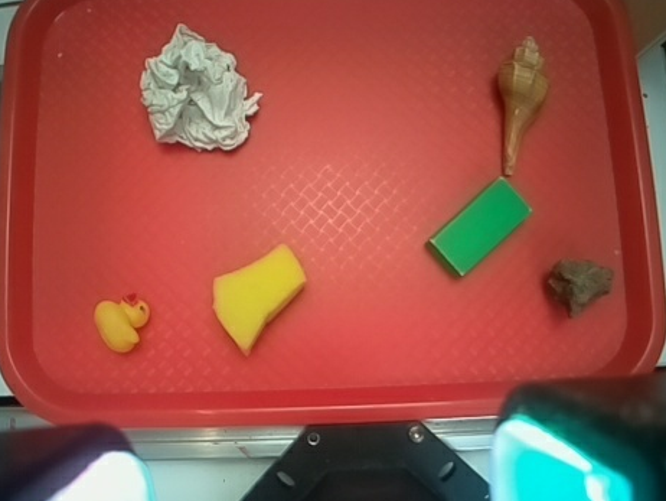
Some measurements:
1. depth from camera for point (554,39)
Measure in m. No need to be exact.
About 0.32 meters
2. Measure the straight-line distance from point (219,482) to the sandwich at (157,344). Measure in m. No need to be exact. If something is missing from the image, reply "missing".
missing
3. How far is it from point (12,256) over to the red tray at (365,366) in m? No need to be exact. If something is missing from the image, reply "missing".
About 0.23 meters
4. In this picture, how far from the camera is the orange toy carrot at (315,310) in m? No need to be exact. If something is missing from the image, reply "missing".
missing
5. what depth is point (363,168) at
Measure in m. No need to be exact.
About 0.31 meters
